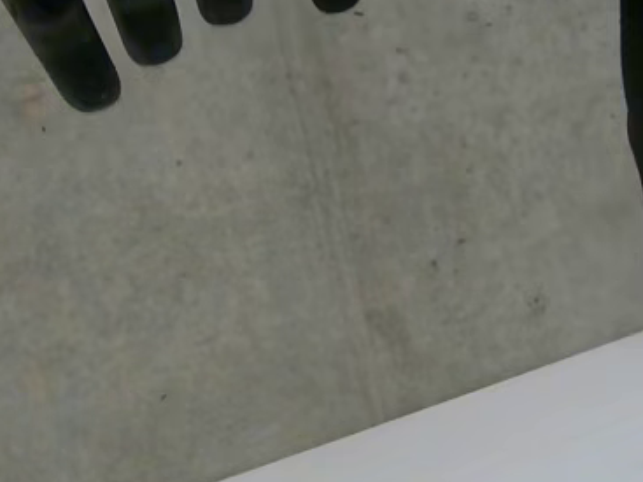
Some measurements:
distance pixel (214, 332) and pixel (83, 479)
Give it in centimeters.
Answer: 18.7 cm
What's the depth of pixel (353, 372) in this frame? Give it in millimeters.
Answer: 728 mm
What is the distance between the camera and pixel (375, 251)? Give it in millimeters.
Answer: 727 mm
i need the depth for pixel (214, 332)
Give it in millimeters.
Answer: 689 mm
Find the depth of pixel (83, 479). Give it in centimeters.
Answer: 66.4 cm
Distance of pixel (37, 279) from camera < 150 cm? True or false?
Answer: true
